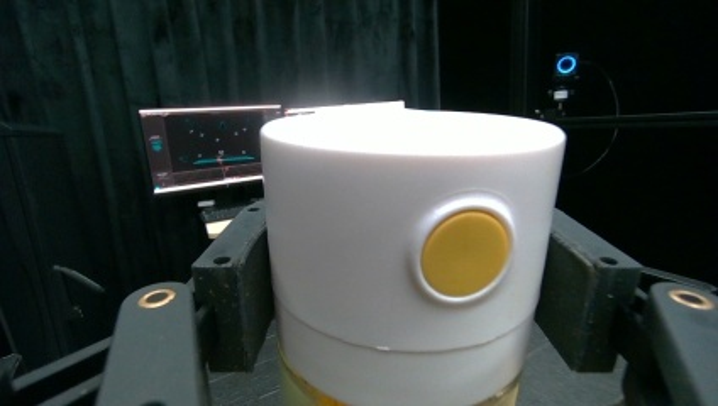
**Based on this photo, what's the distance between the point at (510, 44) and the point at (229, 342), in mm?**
I'd say 1579 mm.

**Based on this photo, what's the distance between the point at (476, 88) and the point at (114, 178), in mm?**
I'd say 1710 mm.

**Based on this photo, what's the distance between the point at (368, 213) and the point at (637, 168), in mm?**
I'd say 1411 mm.

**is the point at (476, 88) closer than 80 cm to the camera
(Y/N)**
N

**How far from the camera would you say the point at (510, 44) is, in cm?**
It's roughly 138.6 cm from the lens.

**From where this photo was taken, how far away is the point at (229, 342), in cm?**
Somewhere near 7.3 cm.

